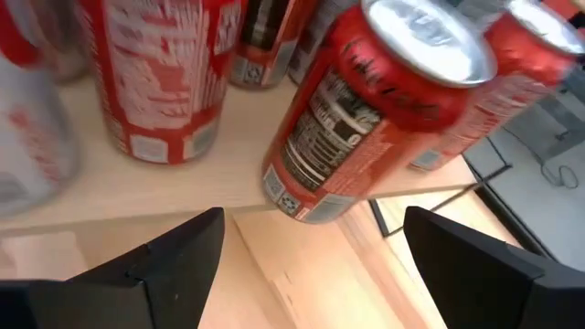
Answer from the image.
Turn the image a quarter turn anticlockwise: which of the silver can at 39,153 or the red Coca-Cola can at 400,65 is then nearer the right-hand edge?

The silver can.

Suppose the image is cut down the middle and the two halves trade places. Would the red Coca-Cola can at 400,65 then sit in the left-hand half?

Yes.

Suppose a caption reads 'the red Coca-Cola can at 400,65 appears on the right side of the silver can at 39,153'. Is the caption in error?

No.

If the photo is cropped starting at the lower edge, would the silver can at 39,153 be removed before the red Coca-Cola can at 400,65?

Yes.

